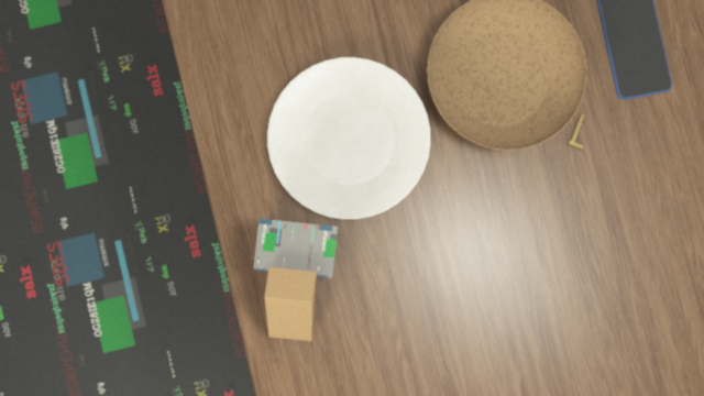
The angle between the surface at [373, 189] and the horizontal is 22 deg.
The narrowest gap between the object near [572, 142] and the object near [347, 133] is 0.180 m.
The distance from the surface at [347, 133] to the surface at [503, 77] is 0.215 m.
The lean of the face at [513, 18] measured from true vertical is 46 deg.
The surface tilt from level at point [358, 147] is 0 deg.
